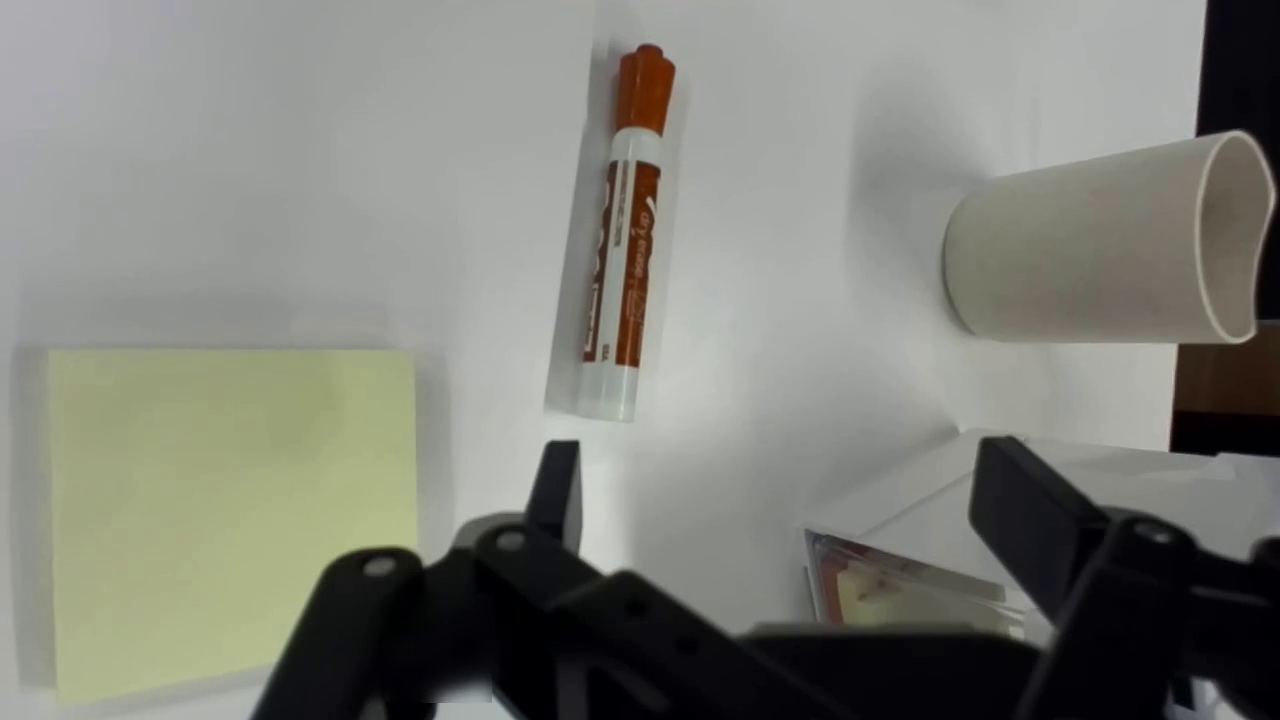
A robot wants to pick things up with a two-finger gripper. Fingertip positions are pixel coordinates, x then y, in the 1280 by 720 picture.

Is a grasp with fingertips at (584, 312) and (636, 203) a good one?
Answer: No

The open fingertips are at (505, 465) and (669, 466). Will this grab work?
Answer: No

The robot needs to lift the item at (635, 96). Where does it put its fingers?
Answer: [[564, 220], [660, 247]]

